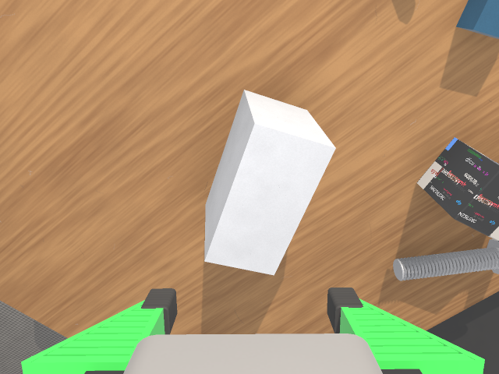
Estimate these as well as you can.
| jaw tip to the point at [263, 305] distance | 22.1 centimeters |
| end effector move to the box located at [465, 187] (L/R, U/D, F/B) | 15.0 centimeters right; 2.0 centimeters up; 11.9 centimeters forward |
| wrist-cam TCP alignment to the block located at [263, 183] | 0.7 centimeters right; 3.2 centimeters up |
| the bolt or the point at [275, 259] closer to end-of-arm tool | The point at [275, 259] |
